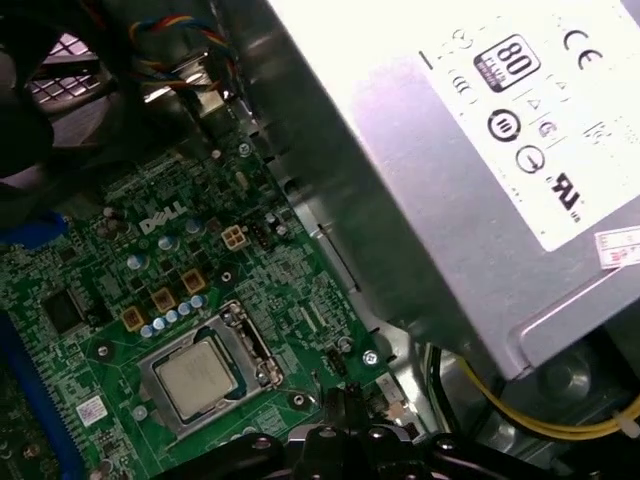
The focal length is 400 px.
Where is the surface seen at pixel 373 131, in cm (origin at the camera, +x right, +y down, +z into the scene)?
(1.0, -2.2, 7.6)

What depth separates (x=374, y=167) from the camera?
0.076 m

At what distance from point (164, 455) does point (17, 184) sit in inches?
5.76

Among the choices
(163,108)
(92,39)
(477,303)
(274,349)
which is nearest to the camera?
(477,303)

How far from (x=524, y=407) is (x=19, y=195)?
0.871 ft

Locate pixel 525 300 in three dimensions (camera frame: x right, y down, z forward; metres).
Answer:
(0.038, 0.010, 0.073)

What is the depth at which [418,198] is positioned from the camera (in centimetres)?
7.5

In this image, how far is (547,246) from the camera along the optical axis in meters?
0.074

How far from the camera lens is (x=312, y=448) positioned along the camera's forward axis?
9.8 centimetres

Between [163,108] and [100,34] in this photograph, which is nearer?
[100,34]

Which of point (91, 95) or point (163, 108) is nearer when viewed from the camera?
point (91, 95)

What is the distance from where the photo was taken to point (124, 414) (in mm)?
204

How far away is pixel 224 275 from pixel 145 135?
0.083 meters

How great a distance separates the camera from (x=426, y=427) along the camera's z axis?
0.685ft

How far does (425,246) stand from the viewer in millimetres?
74

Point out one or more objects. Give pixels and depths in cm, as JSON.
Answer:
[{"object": "large grey power supply", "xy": [470, 150], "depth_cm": 7.6}]

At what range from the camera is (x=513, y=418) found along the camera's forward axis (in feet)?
0.532

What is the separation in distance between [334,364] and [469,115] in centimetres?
15.9
